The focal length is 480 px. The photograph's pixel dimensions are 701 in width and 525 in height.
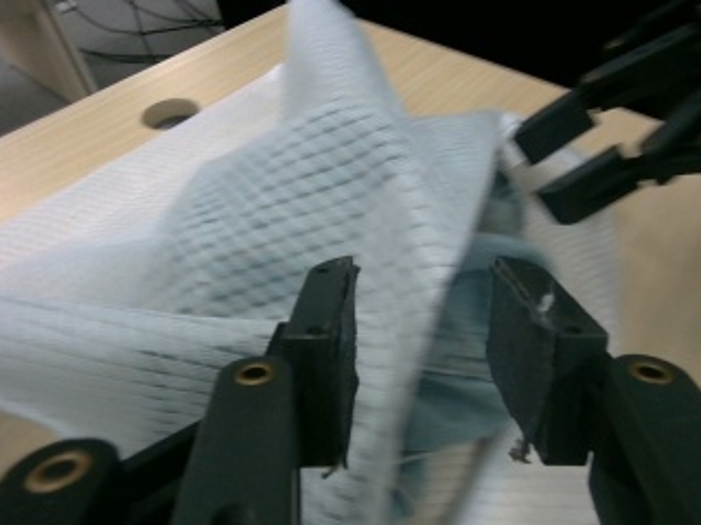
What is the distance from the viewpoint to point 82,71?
5.357 feet

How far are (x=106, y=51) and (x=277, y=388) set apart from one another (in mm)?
2321

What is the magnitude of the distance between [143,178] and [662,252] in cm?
37.8

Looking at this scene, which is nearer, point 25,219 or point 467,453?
point 467,453

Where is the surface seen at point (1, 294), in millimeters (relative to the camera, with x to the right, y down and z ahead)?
(-209, 19, 301)

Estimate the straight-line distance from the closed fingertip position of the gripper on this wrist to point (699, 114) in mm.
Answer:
152

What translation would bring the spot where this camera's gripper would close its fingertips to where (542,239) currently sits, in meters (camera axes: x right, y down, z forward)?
(0.101, -0.022, 0.176)

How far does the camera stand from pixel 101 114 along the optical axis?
1.459ft

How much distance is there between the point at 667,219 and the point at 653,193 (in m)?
0.027

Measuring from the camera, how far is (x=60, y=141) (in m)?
0.417

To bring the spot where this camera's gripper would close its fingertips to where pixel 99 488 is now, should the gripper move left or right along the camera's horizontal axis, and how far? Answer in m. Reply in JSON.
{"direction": "left", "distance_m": 0.046}

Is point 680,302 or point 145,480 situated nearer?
point 145,480

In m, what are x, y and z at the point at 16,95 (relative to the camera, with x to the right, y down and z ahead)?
(-1.237, -0.624, 1.860)

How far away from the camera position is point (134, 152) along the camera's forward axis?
39.5 centimetres

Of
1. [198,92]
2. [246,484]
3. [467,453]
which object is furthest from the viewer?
[198,92]

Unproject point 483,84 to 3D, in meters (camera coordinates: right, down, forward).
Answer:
(0.130, -0.175, 0.457)

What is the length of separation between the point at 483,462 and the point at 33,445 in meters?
0.220

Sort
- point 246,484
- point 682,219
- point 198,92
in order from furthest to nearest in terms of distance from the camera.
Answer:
point 198,92 → point 682,219 → point 246,484

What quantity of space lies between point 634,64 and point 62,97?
6.757 ft

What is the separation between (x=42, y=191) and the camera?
0.372m

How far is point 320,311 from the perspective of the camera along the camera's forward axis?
0.271ft

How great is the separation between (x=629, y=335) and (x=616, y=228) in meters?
0.087

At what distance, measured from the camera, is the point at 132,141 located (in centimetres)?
41.4

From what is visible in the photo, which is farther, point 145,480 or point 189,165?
point 189,165

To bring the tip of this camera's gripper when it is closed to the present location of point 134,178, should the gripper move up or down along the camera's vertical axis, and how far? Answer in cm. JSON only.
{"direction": "up", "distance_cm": 7.1}

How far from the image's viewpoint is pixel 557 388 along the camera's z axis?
0.235 feet

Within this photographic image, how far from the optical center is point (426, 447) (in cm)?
22.6
